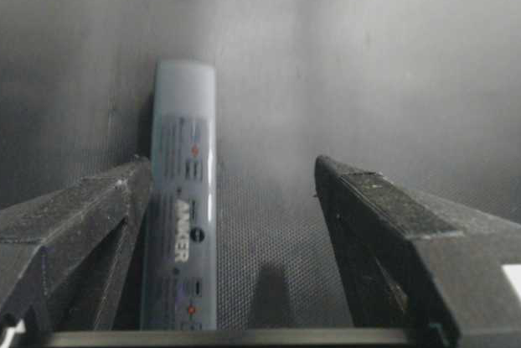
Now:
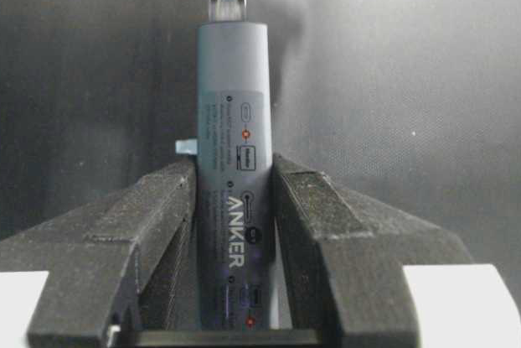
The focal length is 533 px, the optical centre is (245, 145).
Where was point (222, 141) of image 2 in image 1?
moved
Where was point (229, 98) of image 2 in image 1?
moved
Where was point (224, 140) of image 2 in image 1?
moved
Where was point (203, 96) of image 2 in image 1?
moved
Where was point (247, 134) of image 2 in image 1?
moved
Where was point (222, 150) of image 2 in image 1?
moved
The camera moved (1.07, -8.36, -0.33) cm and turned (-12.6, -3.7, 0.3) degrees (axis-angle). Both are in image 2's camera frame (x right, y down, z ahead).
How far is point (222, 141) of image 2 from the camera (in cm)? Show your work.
In image 1: it moved, so can't triangulate
Depth ≈ 14.6 cm
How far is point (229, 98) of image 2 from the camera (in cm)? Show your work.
In image 1: it moved, so can't triangulate
Depth ≈ 14.8 cm
